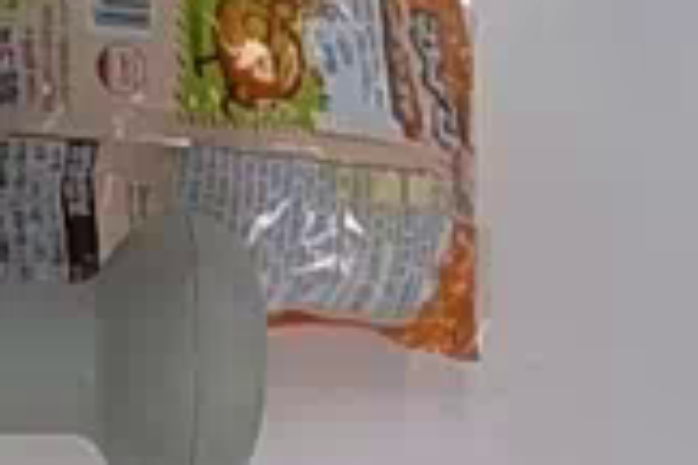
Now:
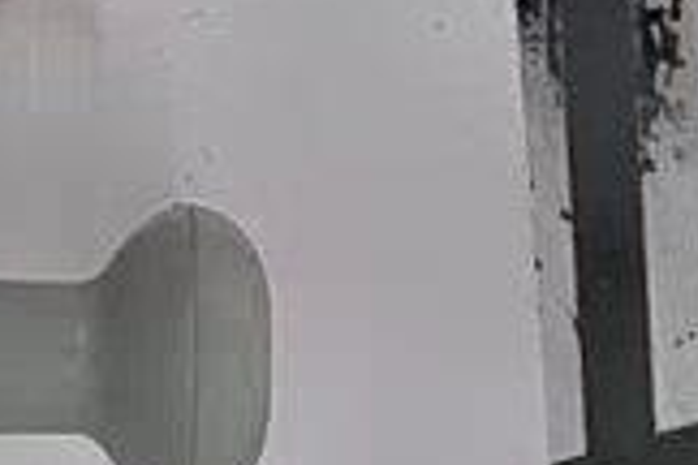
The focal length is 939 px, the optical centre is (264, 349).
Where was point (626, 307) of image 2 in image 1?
out of view
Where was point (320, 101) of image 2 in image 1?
[623, 415]
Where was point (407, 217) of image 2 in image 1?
out of view
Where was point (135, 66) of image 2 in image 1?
[486, 415]
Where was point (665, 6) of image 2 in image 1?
out of view
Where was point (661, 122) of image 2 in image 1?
out of view
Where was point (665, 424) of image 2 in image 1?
out of view
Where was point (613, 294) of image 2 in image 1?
out of view
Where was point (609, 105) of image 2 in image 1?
out of view
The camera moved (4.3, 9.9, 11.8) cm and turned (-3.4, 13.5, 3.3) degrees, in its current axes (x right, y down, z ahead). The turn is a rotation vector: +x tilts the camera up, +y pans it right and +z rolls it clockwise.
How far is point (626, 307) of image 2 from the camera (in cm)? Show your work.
Match in image 1: out of view, so can't triangulate
Estimated depth ≈ 211.2 cm
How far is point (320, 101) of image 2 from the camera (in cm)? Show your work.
Match in image 1: (623, 415)
Lens distortion: small
With the camera's turn undone = (623, 415) rotated by (3.4, -13.5, -3.3) degrees = (387, 343)
Disparity in y = 343 - 101 = 242 px
Pixels from centre = 343 - 349 = -6 px
Depth = (focal length · move down - pixels from centre · move ahead) / disparity = (939 · 9.9 - (-6) · 11.8) / 242 = (9296.1 - (-70.8)) / 242 = 9366.9 / 242 = 38.7 cm
